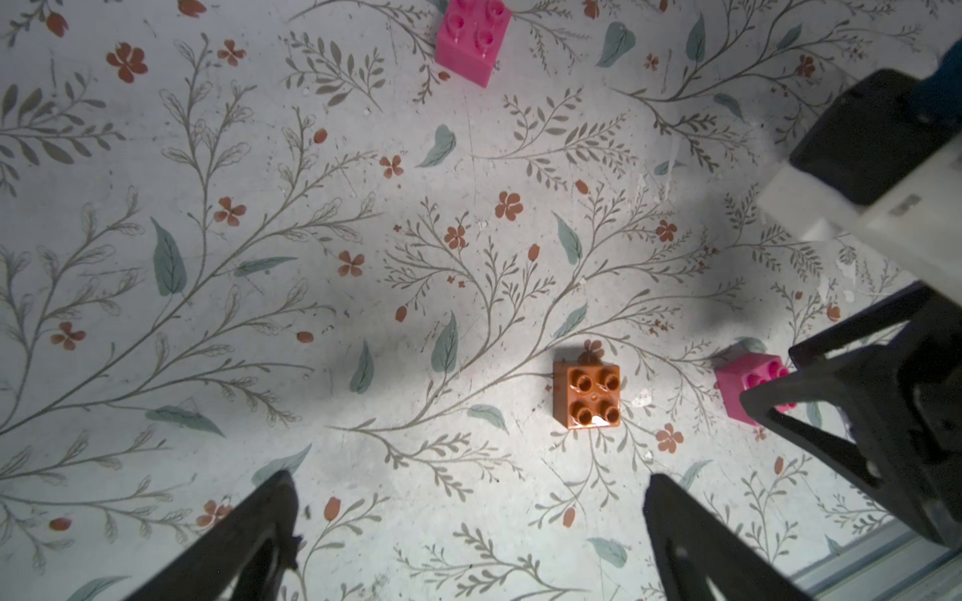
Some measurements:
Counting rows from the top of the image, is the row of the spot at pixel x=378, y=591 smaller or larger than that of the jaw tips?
Larger.
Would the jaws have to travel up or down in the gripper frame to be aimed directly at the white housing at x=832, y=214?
Up.
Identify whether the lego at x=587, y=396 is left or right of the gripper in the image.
Right.
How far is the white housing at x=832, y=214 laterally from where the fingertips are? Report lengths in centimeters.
13.0 cm to the right.
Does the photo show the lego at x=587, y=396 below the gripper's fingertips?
No.
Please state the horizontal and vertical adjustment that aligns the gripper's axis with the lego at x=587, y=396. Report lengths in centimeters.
5.7 cm to the right; 3.7 cm down.
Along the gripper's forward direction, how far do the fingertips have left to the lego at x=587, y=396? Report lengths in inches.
3.1 in.
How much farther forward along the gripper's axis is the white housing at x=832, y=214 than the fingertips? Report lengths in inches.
2.5 in.
